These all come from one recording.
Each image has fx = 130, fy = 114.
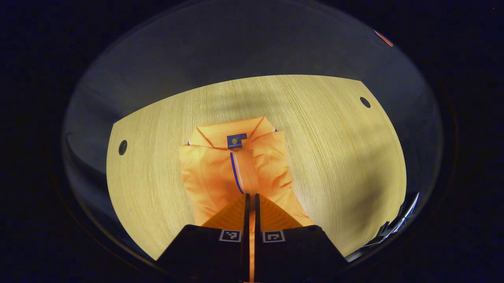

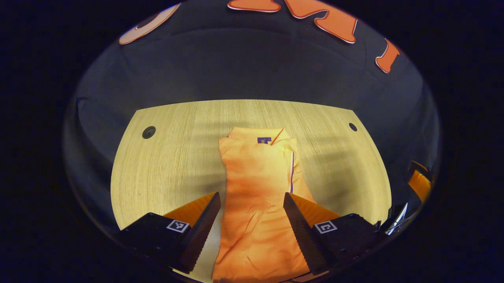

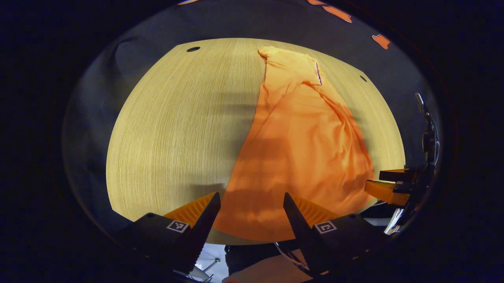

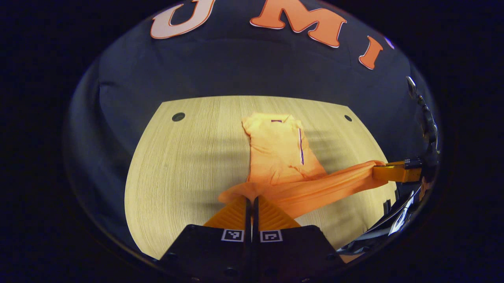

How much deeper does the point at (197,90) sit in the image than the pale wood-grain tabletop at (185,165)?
18.2 centimetres
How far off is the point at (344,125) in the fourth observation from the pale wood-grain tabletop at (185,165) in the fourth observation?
59.3 centimetres
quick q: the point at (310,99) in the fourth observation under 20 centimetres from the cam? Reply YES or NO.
NO
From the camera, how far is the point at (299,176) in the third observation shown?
19.8 centimetres
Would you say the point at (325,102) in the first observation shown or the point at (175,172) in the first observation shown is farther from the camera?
the point at (325,102) in the first observation shown
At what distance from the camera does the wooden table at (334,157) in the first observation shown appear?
23.6 centimetres
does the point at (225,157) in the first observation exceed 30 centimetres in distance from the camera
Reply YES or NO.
NO
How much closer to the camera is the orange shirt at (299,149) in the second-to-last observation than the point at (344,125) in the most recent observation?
21.1 centimetres
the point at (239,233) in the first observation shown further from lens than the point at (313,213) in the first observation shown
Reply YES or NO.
NO
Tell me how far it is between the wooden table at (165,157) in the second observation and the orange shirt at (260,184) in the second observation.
27.9 centimetres
